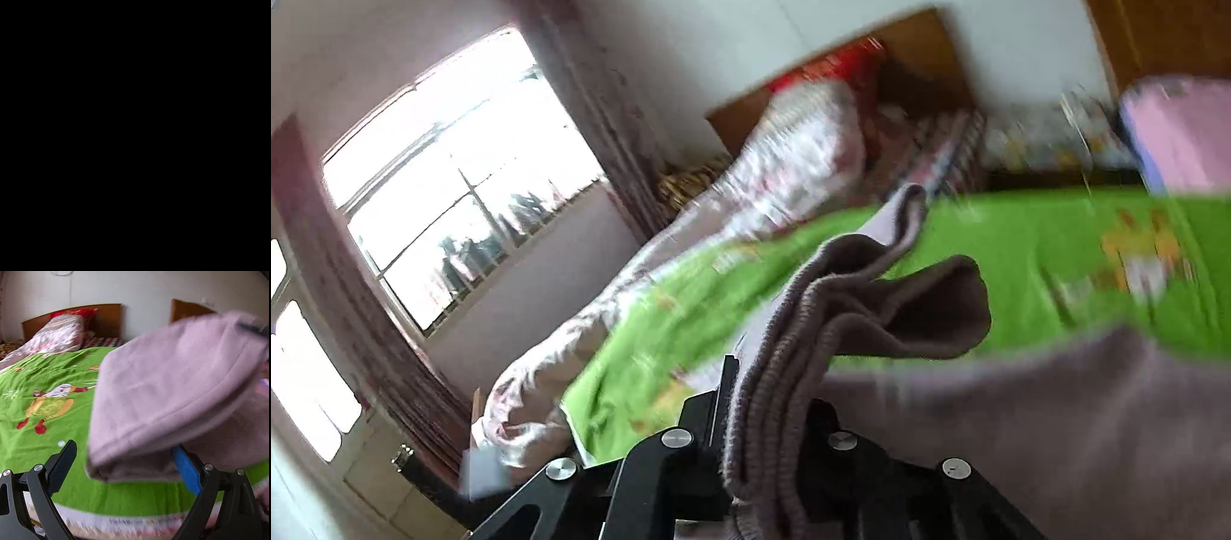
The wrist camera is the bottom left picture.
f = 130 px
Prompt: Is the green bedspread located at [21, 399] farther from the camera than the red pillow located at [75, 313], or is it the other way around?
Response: The red pillow.

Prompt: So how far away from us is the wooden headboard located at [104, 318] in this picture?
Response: 49.1 in.

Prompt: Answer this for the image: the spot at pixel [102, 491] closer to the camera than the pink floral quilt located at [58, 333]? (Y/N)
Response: Y.

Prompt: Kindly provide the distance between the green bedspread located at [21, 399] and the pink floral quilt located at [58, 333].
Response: 42.4 in.

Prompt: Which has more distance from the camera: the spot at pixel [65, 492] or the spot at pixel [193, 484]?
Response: The spot at pixel [65, 492].

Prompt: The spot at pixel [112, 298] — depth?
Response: 43.4 in.

